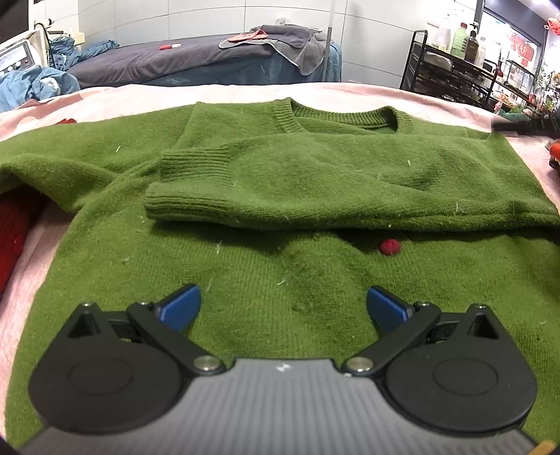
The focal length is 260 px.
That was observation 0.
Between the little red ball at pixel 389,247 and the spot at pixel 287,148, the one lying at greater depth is the spot at pixel 287,148.
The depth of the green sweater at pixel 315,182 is 17.3 centimeters.
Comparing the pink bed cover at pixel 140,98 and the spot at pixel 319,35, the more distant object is the spot at pixel 319,35.
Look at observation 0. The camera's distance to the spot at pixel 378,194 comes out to 16.4 centimeters.
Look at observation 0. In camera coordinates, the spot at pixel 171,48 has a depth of 91.9 centimeters.
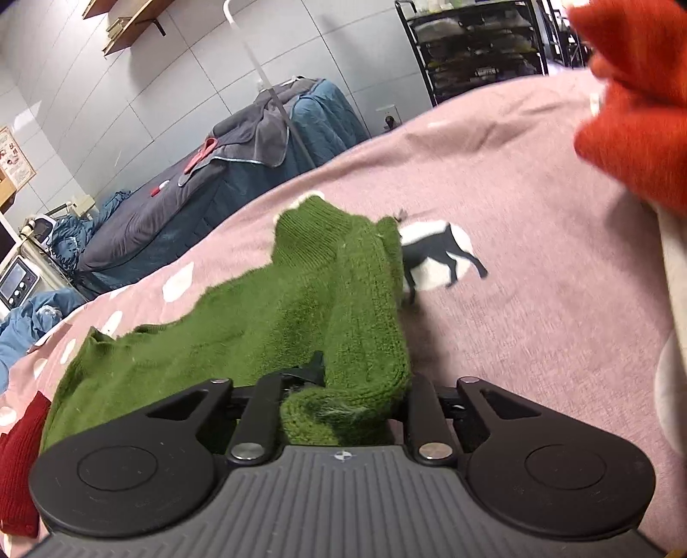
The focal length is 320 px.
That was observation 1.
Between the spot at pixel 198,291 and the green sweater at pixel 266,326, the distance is 24.2 centimeters.
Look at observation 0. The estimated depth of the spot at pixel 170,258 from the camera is 15.0 centimeters.
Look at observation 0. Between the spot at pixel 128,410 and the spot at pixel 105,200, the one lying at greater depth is the spot at pixel 105,200.
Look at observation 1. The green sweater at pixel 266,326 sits 15.7 centimeters from the camera.
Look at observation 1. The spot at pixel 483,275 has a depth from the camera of 17.2 centimeters.
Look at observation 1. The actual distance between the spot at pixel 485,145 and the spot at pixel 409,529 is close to 26.5 centimeters.
